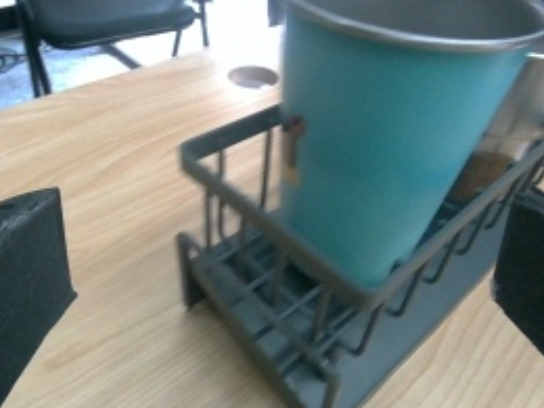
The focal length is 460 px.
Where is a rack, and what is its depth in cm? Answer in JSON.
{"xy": [302, 342], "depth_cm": 15.6}
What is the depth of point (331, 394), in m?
0.16
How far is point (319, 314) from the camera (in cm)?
14.8
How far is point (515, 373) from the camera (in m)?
0.22
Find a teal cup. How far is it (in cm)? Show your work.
Location: (381, 151)
Endpoints: (284, 38), (468, 154)
Size in pixels = √((468 − 284)² + (154 − 38)²) = 218 px
Real size ≈ 7.1 cm
Distance = focal length × real size ÷ size in pixels = 460 × 7.1 ÷ 218 = 15.0 cm
